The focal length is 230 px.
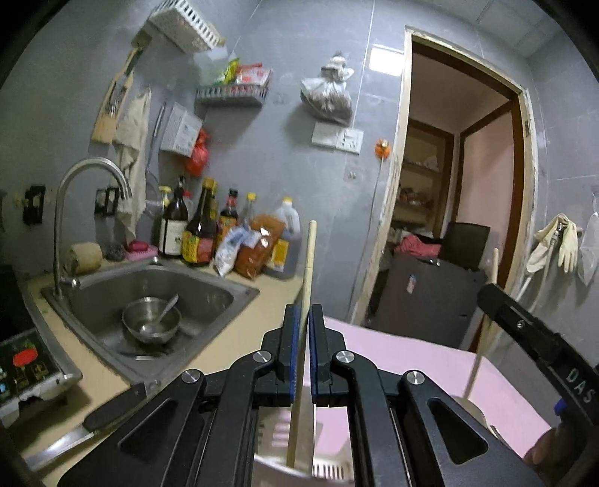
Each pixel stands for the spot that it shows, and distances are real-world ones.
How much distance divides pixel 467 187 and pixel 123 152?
2.158 meters

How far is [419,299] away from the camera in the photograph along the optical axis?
3.718 ft

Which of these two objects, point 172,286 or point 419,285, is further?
point 419,285

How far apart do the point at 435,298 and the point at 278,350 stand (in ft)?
4.301

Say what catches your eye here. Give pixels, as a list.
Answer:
- upright chopstick (308, 270)

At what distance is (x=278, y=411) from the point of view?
0.228 meters

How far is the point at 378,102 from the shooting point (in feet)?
2.239

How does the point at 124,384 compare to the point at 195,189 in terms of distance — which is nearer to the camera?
the point at 124,384

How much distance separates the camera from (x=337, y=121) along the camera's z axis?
70.2 cm

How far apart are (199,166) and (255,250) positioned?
0.389 meters

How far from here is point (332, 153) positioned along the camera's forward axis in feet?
2.410

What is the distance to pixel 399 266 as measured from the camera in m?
1.423

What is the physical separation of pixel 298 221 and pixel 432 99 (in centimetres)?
202.4

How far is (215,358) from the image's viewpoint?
0.952 ft

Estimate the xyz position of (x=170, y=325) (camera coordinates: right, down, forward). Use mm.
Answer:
(-349, 194, 522)

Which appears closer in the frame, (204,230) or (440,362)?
(440,362)

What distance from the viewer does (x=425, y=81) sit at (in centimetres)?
134.2

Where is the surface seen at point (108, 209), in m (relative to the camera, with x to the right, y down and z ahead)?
(-0.501, -0.111, 0.433)
